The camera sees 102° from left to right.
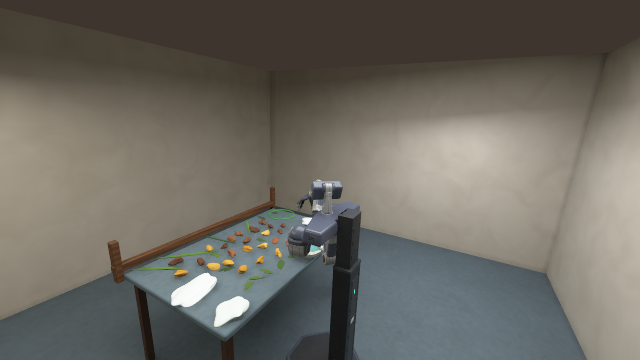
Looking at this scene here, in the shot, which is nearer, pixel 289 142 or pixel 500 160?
pixel 500 160

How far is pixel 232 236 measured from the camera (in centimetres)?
233.4

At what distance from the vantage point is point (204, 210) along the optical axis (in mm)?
4054

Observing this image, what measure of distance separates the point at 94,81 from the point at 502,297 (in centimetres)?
485.6

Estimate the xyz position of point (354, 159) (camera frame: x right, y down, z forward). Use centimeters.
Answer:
(57.1, -34.0, 435.6)

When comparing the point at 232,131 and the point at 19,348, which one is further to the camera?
the point at 232,131

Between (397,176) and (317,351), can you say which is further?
(397,176)

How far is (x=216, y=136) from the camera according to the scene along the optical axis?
4040 millimetres

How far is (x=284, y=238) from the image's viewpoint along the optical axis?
241.1 cm

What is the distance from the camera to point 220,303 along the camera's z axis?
1.573m

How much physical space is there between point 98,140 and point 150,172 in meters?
0.640

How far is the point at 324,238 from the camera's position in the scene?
4.300 ft

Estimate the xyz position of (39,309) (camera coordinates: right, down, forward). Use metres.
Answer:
(-2.640, 1.219, 2.475)

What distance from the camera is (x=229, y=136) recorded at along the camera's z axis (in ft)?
13.973

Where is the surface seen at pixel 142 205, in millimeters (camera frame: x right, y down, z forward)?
(-2190, 315, 3245)

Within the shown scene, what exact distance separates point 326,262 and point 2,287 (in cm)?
291.1

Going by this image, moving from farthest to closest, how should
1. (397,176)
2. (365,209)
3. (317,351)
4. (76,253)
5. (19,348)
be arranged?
(365,209), (397,176), (76,253), (19,348), (317,351)

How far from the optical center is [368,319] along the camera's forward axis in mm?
2502

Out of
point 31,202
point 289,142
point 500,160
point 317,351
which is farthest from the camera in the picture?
point 289,142

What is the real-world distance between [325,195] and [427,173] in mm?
2807

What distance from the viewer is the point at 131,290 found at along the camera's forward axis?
2.776 m

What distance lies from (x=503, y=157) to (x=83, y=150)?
15.682 feet

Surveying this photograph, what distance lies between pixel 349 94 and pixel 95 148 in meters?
3.321
